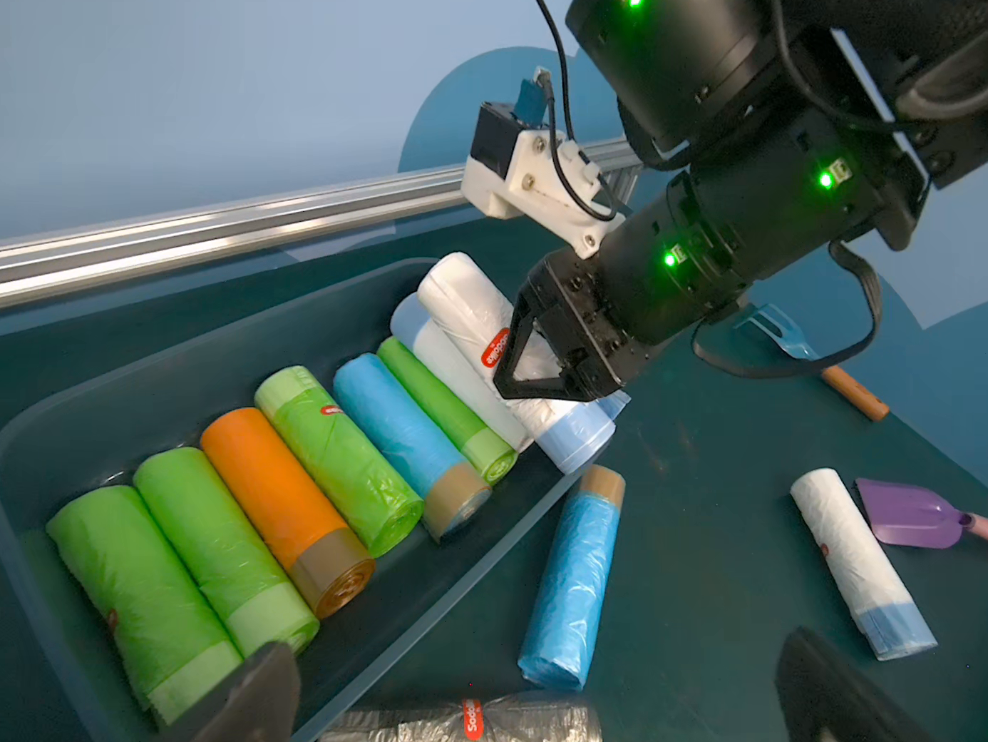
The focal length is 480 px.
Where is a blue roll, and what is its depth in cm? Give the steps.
Location: (562, 631)
Edge pixels: (545, 569), (605, 586)
Size in pixels = √((605 − 545)² + (586 − 569)²) = 62 px
True size ≈ 4.2 cm
Distance = focal length × true size / size in pixels = 480 × 4.2 / 62 = 32.5 cm
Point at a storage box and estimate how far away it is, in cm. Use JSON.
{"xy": [78, 444], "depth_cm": 29.8}
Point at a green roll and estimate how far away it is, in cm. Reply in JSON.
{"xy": [177, 652], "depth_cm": 24.3}
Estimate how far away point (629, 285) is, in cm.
20.5
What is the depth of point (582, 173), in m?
0.230
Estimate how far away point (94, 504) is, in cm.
27.6
